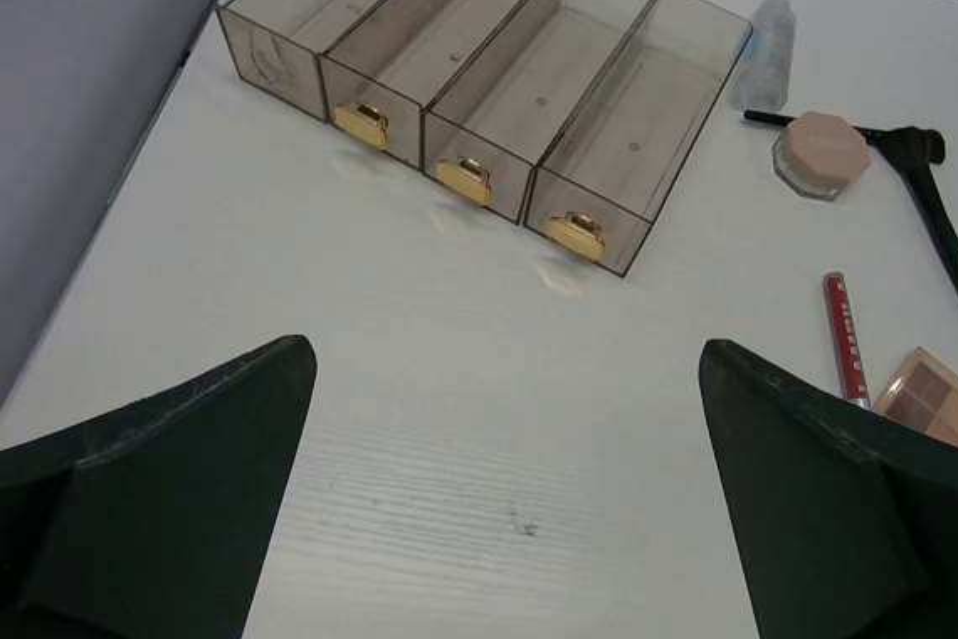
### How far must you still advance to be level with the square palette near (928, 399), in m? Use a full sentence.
Along the gripper's pointing direction, the square palette near (928, 399) lies ahead of the fingertips by 0.124 m.

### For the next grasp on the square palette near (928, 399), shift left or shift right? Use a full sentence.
With respect to the fingers, the square palette near (928, 399) is located on the right.

